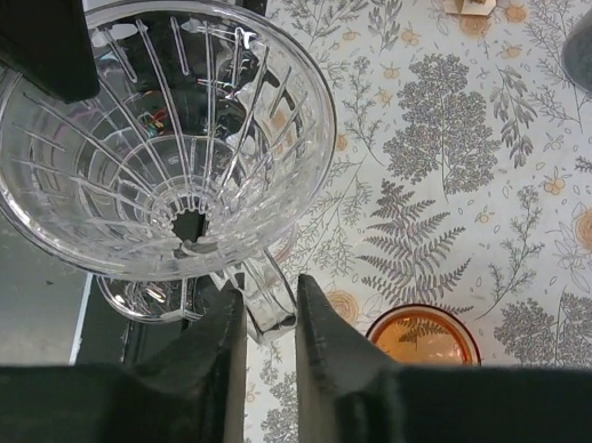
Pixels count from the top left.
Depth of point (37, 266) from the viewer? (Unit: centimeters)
51.4 cm
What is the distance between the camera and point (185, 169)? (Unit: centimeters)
17.3 cm
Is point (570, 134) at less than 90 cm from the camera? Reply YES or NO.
YES
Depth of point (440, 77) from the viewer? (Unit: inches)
18.3 in
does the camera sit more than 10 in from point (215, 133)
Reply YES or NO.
NO
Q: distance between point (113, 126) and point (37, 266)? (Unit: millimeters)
438 mm
